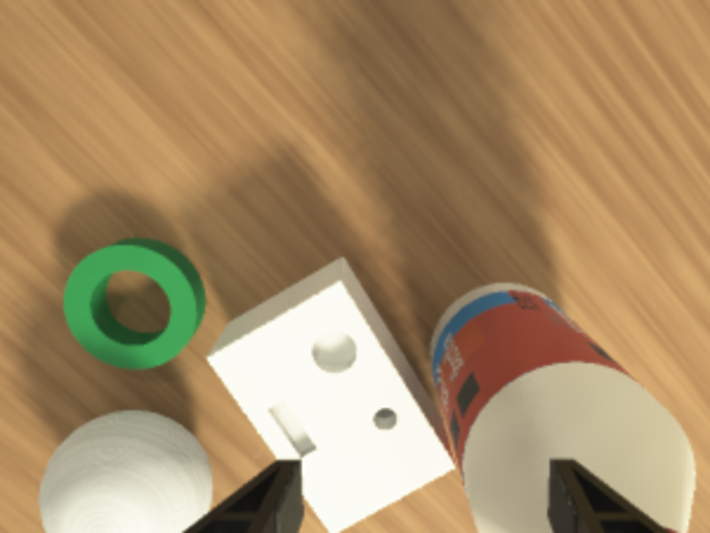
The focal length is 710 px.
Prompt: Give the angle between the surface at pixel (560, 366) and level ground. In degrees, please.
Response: 90

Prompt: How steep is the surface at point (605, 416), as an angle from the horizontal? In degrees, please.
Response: 61

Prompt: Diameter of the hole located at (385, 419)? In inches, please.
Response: 0.4

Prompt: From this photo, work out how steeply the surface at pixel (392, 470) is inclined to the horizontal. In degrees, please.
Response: 0

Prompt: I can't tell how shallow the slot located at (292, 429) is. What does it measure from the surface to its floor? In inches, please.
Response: 0.2

